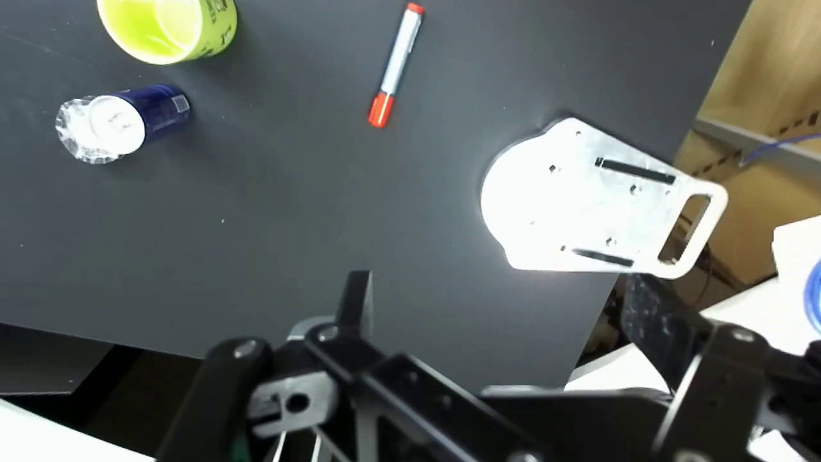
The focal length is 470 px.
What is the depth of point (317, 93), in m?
0.518
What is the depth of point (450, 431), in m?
0.077
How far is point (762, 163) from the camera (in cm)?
135.9
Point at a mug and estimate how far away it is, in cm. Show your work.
Position in the image: (219, 26)
Opposite edges: (107, 32), (235, 32)
Span in pixels = 235 - 107 = 128 px
Real span ≈ 11.4 cm
Depth = focal length × real span / span in pixels = 470 × 11.4 / 128 = 41.9 cm
